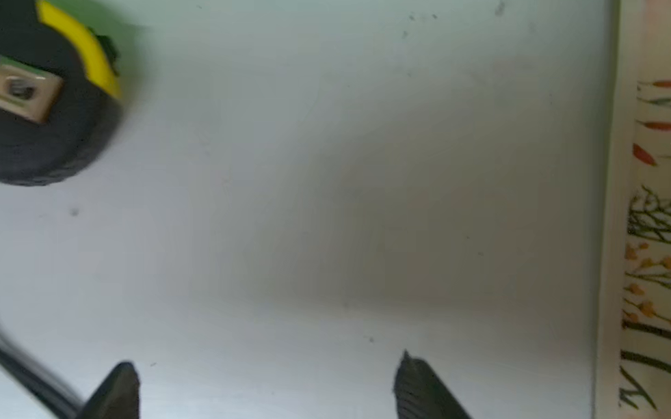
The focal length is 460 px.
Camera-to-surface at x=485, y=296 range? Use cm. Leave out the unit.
23.6
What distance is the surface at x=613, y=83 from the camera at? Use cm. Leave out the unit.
25.9
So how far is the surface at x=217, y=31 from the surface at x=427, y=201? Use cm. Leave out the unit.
12.7
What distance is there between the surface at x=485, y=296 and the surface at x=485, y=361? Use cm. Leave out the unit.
2.6
